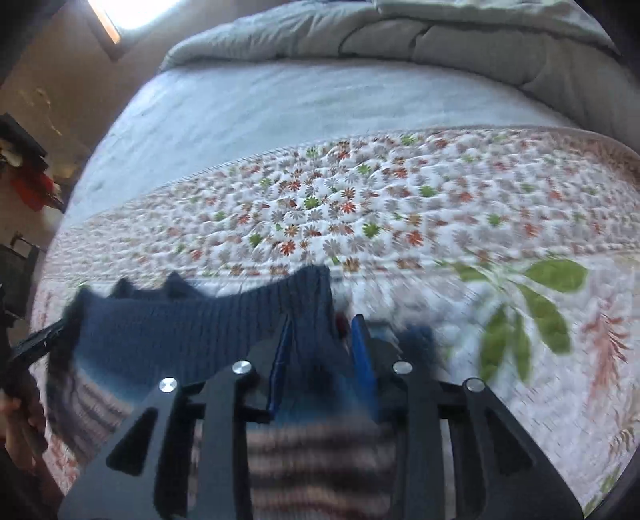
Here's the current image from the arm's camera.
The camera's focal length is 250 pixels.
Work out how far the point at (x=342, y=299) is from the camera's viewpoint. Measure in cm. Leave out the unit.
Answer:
16.0
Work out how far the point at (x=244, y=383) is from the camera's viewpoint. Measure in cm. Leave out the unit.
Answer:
6.9
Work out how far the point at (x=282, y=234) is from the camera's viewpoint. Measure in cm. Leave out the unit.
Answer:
20.2
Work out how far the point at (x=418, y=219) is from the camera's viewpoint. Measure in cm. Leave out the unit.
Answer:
17.0
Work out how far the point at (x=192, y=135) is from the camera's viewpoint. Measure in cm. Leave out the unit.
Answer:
36.2
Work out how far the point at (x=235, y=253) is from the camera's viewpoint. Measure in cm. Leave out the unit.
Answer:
20.8
